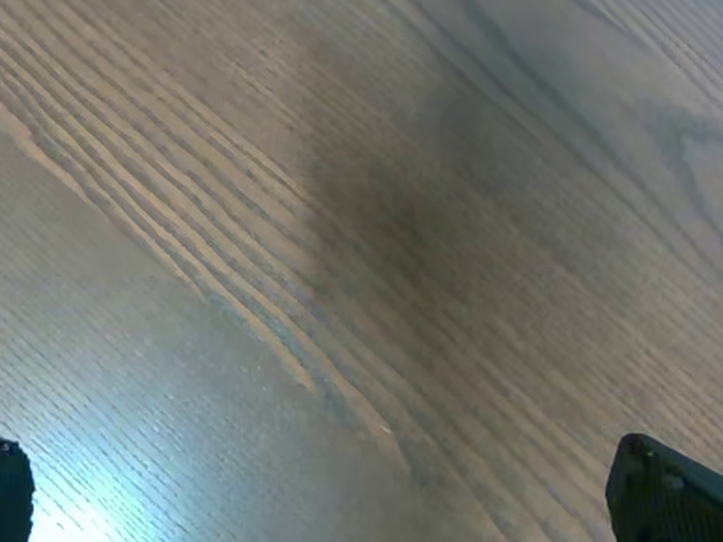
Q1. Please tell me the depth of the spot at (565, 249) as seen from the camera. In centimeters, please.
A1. ~35.2 centimeters.

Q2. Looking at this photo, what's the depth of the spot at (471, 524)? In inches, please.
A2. ~12.5 inches.

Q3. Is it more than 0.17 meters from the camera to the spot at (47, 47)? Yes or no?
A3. Yes.

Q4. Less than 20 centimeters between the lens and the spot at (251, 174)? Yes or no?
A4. No.

